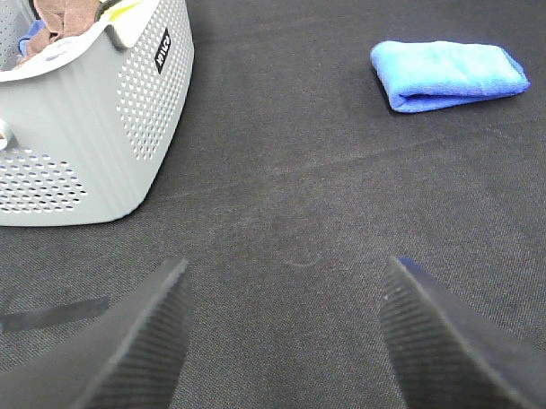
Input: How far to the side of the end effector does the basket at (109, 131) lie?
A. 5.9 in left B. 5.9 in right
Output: A.
